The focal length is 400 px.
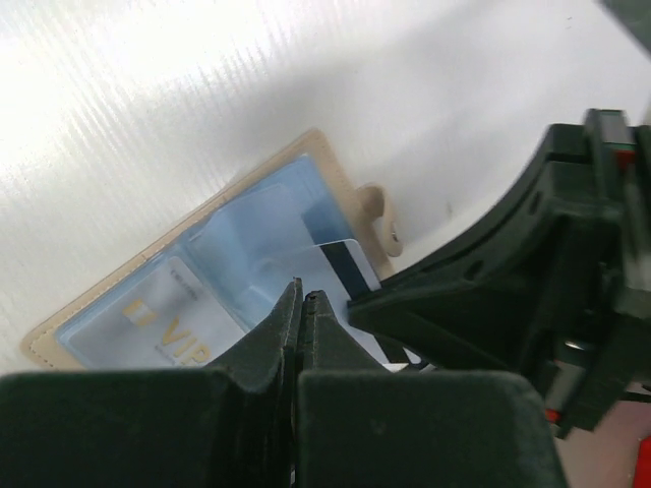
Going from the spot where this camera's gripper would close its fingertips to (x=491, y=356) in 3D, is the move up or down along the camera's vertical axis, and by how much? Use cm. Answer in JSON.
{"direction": "down", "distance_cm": 2.3}

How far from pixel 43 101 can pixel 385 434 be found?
6.77 inches

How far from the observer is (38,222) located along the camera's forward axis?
152 mm

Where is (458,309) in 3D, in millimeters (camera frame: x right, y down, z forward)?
(50, 23, 152)

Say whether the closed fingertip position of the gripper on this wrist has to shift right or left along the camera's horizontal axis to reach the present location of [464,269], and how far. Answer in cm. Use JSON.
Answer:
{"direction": "right", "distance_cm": 5.5}

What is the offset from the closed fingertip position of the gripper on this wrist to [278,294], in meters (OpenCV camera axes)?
(-0.019, 0.004, 0.053)

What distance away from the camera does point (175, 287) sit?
0.178 m

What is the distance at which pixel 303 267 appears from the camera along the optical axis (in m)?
0.202

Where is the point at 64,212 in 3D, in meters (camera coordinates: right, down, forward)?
(-0.104, -0.014, 0.156)

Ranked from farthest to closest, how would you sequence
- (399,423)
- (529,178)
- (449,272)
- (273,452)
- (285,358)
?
(449,272) > (529,178) > (285,358) > (273,452) > (399,423)

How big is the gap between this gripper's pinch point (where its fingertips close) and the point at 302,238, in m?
0.059

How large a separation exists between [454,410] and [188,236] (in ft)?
0.540

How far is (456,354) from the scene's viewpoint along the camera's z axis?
170mm

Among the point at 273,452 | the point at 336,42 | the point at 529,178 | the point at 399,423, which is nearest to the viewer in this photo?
the point at 399,423

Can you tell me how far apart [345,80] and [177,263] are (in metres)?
0.121

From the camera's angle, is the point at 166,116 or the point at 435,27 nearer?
the point at 166,116

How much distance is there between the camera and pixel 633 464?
51.7 cm

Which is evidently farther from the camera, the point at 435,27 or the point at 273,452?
the point at 435,27

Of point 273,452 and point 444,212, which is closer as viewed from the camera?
point 273,452

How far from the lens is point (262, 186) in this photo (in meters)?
0.190

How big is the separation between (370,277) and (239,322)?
69 mm

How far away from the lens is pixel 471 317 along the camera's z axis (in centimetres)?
15.1

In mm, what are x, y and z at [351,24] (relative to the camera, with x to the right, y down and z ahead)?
(11, -110, 194)

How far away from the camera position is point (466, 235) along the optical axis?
0.160 meters

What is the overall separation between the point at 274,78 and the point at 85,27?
7.5cm

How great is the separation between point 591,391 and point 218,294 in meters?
0.150

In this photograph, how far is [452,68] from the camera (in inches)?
9.05
